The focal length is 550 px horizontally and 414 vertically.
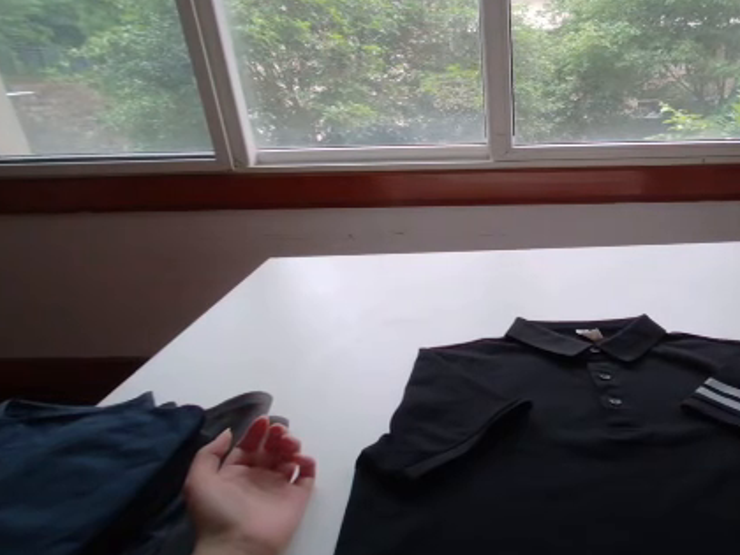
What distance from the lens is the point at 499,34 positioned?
3.817 ft

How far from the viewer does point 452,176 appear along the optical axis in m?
1.462

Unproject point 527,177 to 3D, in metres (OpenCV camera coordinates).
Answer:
(0.432, -0.365, 1.432)

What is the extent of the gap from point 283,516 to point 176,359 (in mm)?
364

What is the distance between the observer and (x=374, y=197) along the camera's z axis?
5.413 ft

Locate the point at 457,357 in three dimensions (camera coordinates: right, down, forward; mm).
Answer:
(103, 120, 645)

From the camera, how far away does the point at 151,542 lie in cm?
45.7

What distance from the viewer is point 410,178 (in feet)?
4.992

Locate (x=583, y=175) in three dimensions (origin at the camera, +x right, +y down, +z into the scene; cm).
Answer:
(58.6, -37.1, 140.3)

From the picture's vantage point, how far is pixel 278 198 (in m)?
1.702

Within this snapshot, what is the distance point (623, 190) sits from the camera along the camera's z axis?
56.76 inches

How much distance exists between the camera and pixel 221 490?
449mm

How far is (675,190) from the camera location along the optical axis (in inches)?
54.79
